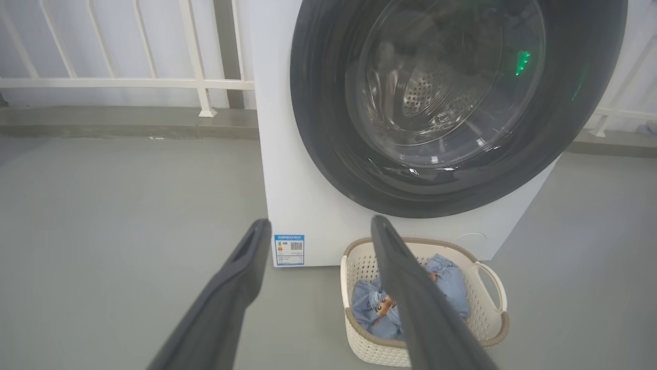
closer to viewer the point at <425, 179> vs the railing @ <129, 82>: point at <425, 179>
